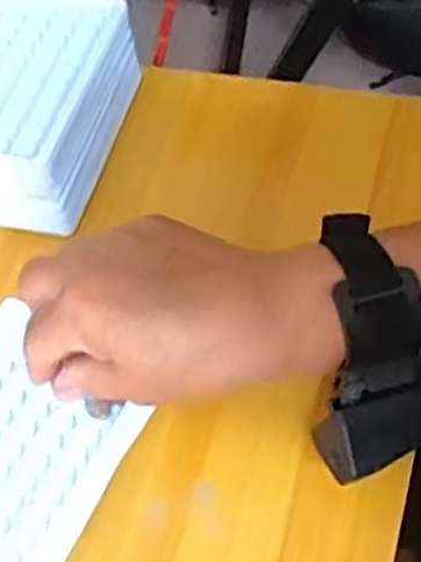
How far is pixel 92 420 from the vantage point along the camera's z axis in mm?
423

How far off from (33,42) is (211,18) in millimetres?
806

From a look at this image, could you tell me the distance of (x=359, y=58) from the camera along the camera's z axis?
1201 mm

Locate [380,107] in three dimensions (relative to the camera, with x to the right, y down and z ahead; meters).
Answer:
(0.104, -0.105, 0.538)

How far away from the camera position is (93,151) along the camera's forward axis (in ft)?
1.650

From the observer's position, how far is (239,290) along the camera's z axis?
14.25 inches

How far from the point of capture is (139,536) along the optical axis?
0.405m

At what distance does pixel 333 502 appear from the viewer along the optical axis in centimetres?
39.4

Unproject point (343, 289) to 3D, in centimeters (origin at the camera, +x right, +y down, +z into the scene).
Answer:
(5.5, 0.4, 35.7)

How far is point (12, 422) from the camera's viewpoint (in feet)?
1.424

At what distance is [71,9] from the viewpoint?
20.53 inches

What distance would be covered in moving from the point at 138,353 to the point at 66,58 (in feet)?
0.731

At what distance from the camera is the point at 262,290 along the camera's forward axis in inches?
14.28

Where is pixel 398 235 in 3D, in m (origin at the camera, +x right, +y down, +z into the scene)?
(0.082, -0.019, 0.381)

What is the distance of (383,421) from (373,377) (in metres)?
0.019

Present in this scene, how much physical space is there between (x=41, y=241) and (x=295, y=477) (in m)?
0.218

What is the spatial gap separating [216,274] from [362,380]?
0.253 feet
